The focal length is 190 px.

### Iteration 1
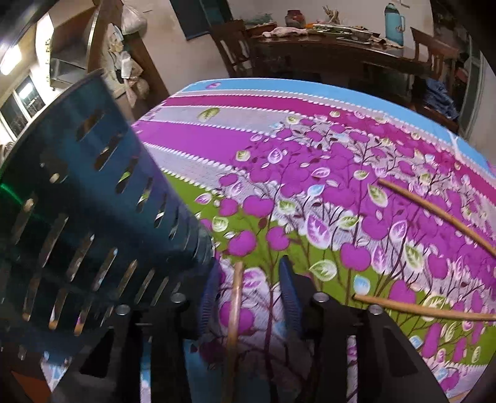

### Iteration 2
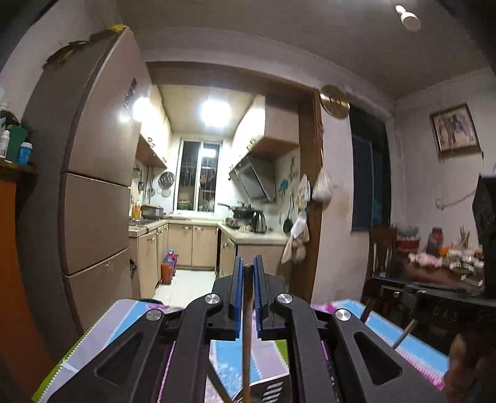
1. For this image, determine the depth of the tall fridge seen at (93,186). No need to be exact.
Its depth is about 565 millimeters.
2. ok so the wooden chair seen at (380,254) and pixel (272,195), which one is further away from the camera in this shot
The more distant is pixel (272,195).
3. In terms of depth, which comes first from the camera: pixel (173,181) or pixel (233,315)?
Pixel (233,315), it seems.
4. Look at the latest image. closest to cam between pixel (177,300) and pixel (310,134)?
Pretty sure it's pixel (310,134).
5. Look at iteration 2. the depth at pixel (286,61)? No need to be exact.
Depth: 1299 millimeters.
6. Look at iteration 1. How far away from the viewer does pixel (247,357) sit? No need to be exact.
94 millimeters from the camera.
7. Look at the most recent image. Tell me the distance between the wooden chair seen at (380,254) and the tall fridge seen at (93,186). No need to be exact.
That's roughly 2217 millimeters.
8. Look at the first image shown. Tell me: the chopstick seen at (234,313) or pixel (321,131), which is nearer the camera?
The chopstick seen at (234,313), by the look of it.
